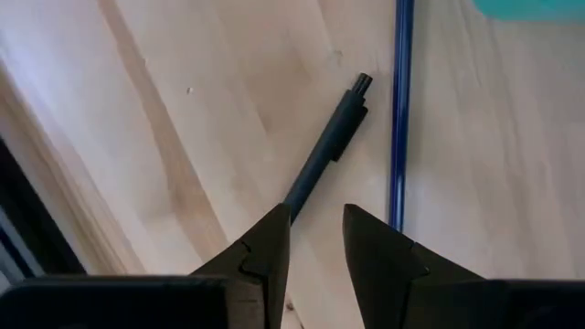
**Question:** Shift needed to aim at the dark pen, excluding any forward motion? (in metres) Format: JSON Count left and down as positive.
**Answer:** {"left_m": -0.007, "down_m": -0.018}

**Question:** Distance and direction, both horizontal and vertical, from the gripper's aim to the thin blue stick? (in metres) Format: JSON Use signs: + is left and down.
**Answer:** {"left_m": -0.037, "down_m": -0.034}

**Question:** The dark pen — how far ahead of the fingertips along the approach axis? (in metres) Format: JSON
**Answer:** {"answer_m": 0.038}

